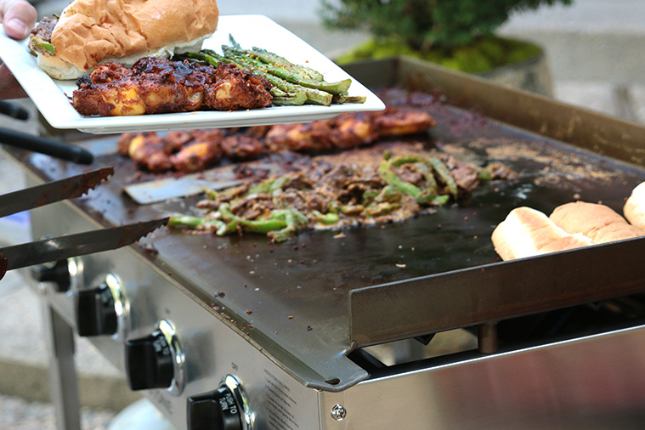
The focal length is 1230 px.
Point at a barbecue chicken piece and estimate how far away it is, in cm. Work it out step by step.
Location: (167, 88)
Edge pixels: (74, 92), (268, 87)
Apparent size = sqrt((268 - 74)^2 + (92 - 87)^2) = 194 px
True size: about 14.4 cm
Depth = focal length * true size / apparent size = 1230 * 14.4 / 194 = 91.3 cm
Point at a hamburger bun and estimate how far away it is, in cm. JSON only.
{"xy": [131, 21], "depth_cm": 97.6}
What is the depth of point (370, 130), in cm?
124.3
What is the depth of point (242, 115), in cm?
87.8
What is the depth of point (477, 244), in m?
0.987
